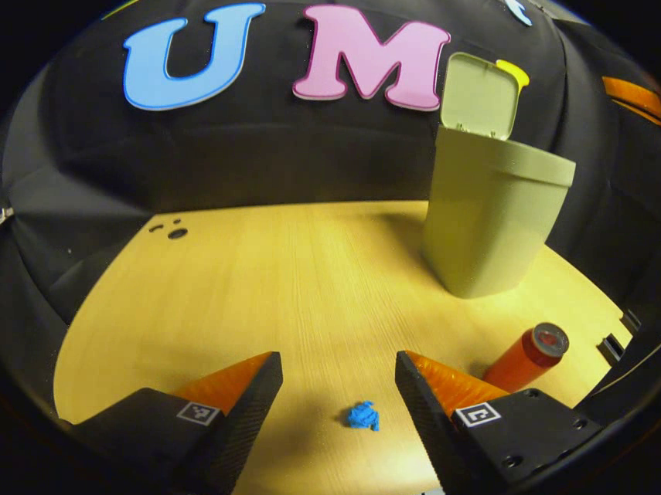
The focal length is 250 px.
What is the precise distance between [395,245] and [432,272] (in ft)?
0.352

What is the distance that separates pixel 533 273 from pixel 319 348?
19.14 inches

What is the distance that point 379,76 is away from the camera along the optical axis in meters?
0.406

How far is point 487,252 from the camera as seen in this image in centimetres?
31.4

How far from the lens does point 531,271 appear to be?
42.1 centimetres

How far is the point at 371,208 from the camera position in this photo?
651 millimetres

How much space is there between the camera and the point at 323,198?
0.643m

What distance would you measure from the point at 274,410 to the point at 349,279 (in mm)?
258

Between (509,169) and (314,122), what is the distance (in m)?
0.406

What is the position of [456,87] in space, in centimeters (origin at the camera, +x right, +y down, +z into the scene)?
(22.2, -32.5, 31.0)

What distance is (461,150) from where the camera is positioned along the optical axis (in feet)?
0.992

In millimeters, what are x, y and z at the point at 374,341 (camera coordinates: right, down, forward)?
(57, 139, 297)

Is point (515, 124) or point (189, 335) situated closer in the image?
point (189, 335)

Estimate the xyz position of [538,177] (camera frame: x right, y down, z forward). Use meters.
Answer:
(0.270, -0.105, 0.225)

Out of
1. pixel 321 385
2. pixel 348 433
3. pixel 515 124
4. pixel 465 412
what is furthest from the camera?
pixel 515 124

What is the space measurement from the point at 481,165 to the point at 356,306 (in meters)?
0.287

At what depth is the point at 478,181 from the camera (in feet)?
0.931

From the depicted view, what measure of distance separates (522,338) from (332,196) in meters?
0.565

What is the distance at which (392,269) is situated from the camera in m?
0.429

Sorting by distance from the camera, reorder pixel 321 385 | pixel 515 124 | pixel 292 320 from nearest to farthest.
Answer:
pixel 321 385
pixel 292 320
pixel 515 124

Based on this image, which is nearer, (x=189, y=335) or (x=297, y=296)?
(x=189, y=335)

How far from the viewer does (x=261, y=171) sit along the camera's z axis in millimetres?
552

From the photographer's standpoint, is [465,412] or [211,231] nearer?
[465,412]
